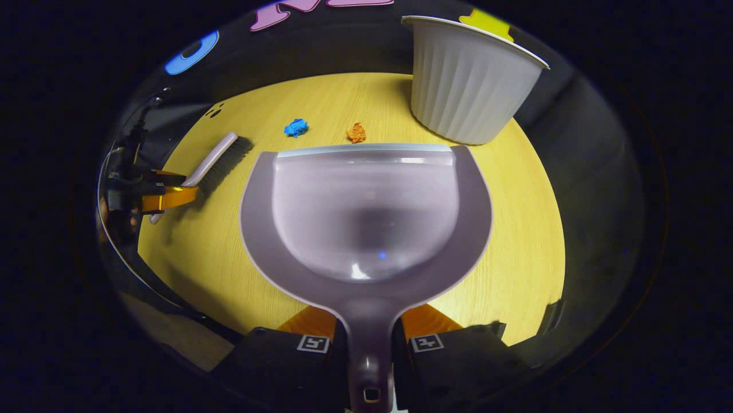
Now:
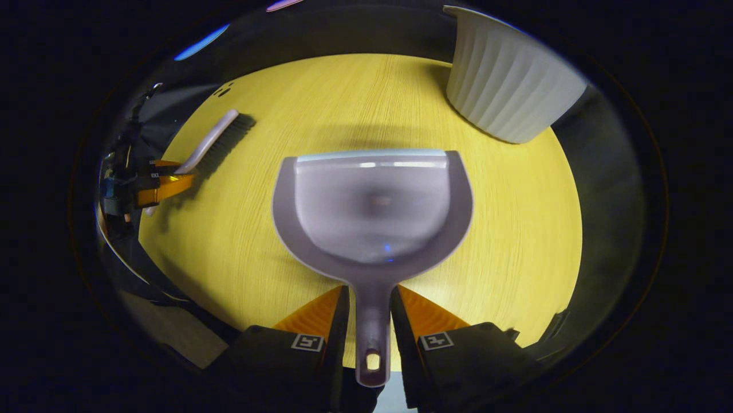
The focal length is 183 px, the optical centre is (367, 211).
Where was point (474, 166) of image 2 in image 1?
hidden
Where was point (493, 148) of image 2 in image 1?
hidden
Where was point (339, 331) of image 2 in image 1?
on the gripper
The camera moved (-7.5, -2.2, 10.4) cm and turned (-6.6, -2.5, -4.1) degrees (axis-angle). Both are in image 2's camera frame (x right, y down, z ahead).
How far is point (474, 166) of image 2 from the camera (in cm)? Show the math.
Same point in image 1: hidden, so can't triangulate
Depth by eye ≈ 19.3 cm
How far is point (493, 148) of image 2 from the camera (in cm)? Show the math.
Same point in image 1: hidden, so can't triangulate
Depth by eye ≈ 19.9 cm
